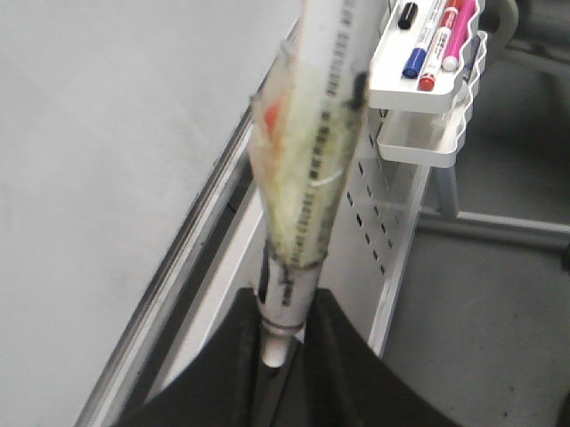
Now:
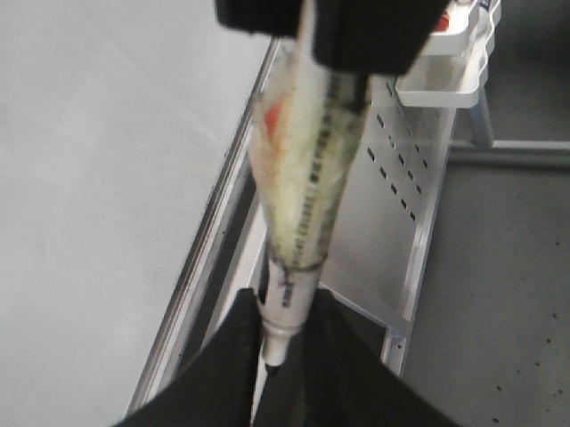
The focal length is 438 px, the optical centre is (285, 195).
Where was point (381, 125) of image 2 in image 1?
[361, 174]
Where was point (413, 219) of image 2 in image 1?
[382, 273]
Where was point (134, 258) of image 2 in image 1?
[106, 252]
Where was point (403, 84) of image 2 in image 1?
[385, 138]
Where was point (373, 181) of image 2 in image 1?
[350, 225]
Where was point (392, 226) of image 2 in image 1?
[362, 276]
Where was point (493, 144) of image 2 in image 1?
[459, 215]
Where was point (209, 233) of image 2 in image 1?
[187, 242]
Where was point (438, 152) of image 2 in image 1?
[410, 211]
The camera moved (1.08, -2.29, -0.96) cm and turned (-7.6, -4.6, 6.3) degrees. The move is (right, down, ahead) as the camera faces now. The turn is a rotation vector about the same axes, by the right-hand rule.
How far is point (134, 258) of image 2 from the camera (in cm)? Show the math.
In image 1: (106, 252)
Lens distortion: small
With the camera's turn undone = (106, 252) rotated by (7.6, 4.6, -6.3) degrees = (151, 210)
Parallax in y = 210 − 258 = -48 px
Pixels from centre = 210 − 195 = 15 px
Depth = (focal length × move down − pixels from centre × move ahead) / parallax = (438 × (-2.29) − 15 × (-0.96)) / (-48) = (-1003.02 − (-14.4)) / (-48) = -988.62 / (-48) = 20.6 cm
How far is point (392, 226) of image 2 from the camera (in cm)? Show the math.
In image 1: (362, 276)
Lens distortion: small
With the camera's turn undone = (362, 276) rotated by (7.6, 4.6, -6.3) degrees = (403, 207)
Parallax in y = 207 − 226 = -19 px
Pixels from centre = 207 − 195 = 12 px
Depth = (focal length × move down − pixels from centre × move ahead) / parallax = (438 × (-2.29) − 12 × (-0.96)) / (-19) = (-1003.02 − (-11.52)) / (-19) = -991.5 / (-19) = 52.2 cm
